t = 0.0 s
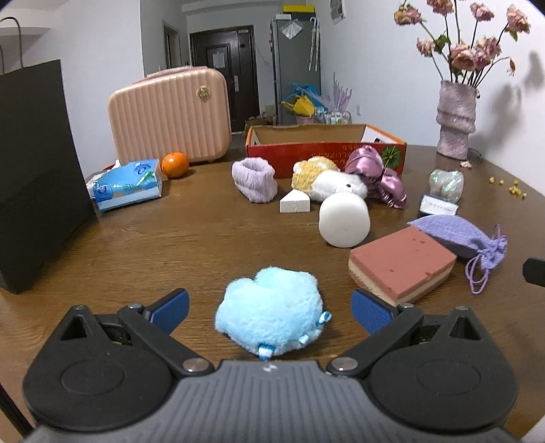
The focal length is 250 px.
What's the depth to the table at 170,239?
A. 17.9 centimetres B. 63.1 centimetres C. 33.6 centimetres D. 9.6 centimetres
C
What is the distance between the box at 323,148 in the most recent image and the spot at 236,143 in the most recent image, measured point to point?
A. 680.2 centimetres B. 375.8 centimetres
B
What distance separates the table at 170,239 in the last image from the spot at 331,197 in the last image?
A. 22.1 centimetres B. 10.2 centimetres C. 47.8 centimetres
A
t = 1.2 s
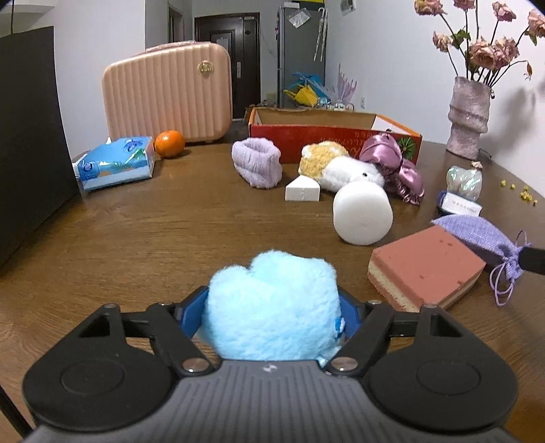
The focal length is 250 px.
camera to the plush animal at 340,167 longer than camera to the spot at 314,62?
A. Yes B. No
B
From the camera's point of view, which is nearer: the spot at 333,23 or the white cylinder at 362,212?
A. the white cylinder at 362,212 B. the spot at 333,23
A
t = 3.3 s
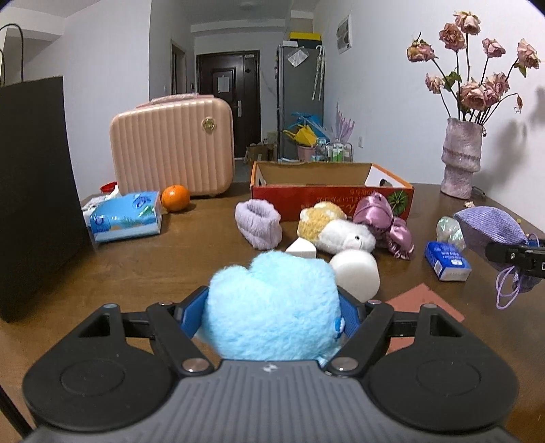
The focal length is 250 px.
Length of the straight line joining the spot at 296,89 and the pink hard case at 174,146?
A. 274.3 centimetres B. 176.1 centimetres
A
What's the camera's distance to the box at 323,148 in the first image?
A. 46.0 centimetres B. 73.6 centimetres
A
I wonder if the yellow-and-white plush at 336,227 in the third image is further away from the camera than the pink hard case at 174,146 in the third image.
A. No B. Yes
A
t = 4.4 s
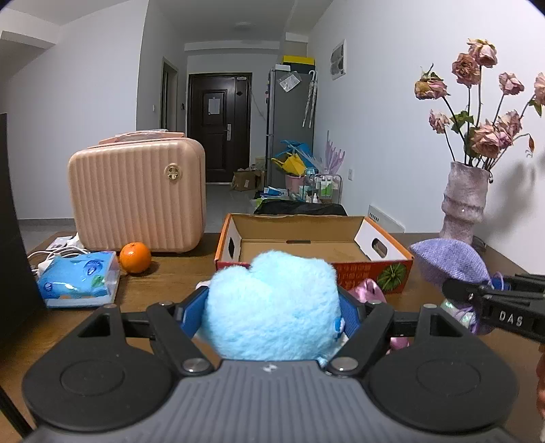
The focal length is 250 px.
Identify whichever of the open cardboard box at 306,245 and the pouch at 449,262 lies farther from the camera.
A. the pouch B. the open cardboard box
B
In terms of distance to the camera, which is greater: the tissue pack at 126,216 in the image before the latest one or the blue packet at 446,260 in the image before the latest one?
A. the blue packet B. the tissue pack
B
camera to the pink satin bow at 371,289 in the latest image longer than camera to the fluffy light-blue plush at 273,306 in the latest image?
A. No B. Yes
B
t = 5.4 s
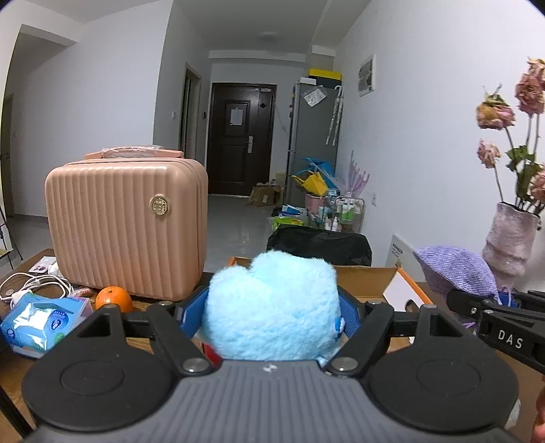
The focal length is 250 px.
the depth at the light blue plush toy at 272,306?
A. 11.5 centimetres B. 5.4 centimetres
A
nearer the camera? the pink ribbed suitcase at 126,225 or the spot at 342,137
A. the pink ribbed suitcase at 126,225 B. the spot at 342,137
A
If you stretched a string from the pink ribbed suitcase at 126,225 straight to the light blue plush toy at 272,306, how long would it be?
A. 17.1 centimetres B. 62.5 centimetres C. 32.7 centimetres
C
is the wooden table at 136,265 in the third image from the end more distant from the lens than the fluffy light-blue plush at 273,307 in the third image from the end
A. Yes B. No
A
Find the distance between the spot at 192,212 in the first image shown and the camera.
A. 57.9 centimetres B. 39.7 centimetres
B
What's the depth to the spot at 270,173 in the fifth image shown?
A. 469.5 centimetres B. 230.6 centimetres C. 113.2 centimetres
A
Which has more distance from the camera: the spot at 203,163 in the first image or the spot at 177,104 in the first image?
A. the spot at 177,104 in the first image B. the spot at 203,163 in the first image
B
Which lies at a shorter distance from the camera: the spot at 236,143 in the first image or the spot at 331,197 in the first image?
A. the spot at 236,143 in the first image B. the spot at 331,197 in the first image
B
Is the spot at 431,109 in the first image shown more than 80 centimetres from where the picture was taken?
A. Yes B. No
A
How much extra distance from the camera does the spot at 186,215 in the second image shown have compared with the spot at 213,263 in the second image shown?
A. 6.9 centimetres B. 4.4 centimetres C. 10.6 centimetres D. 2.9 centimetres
A
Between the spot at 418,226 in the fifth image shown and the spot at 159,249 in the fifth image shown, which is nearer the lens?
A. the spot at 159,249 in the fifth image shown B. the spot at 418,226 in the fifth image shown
A
